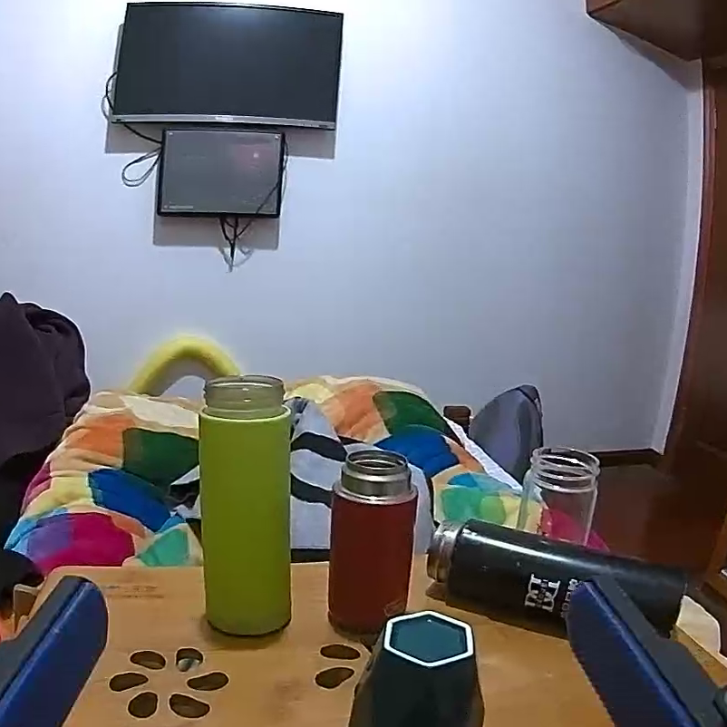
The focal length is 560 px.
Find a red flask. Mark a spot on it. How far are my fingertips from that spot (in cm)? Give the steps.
Where the fingertips would meet: at (338, 568), depth ≈ 13.1 cm
Red flask: at (373, 545), depth ≈ 37.0 cm
Forward = object depth − fingertip depth = 37.0 − 13.1 = 23.9 cm
Right of the fingertips ≈ 2.3 cm
Down from the fingertips ≈ 4.8 cm
Straight-line distance = √(forward² + right² + down²) = √(23.9² + 2.3² + 4.8²) = 24.5 cm
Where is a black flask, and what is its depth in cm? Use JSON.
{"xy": [547, 576], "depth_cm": 38.5}
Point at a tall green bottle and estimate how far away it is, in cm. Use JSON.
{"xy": [246, 504], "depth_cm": 35.5}
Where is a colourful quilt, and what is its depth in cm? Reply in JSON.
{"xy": [149, 472], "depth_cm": 87.6}
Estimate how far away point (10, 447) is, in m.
0.86
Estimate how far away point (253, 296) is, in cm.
184.2
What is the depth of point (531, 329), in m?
2.12
